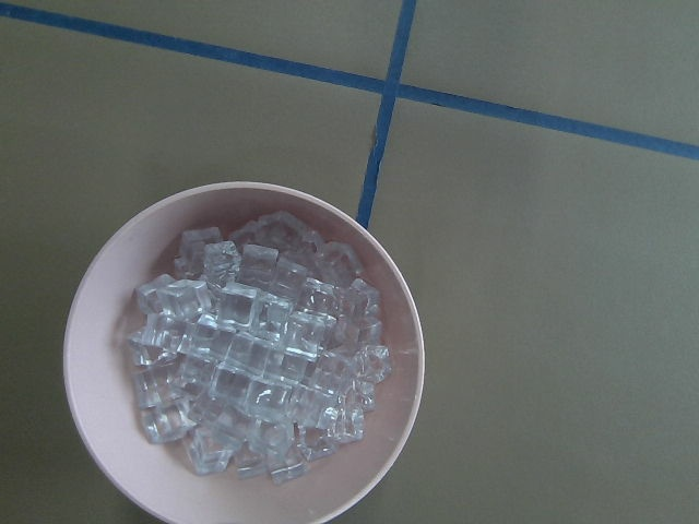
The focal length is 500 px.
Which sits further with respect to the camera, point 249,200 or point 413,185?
point 413,185

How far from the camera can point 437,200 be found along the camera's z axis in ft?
1.23

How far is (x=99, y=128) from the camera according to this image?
14.75 inches

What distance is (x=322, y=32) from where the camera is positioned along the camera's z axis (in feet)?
1.22

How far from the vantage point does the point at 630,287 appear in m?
0.38

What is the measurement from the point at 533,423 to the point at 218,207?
27.6 cm

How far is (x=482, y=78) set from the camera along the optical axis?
373mm

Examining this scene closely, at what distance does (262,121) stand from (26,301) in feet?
0.73

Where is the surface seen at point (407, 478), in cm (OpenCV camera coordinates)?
(4.3, 16.4, 37.9)

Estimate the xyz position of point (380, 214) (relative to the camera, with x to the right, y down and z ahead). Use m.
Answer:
(0.022, -0.034, 0.375)

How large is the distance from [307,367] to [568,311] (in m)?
0.20

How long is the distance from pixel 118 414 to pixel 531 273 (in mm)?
298

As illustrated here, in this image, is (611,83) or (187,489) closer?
(187,489)

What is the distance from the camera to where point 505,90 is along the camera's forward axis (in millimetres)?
373

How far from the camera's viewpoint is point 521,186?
374mm

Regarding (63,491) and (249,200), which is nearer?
(249,200)

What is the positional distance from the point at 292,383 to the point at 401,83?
0.749 ft

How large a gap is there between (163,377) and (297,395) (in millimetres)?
89

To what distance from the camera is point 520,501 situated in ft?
1.25

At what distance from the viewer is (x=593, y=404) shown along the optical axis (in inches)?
14.89

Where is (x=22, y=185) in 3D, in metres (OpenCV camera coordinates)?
(-0.245, -0.056, 0.376)
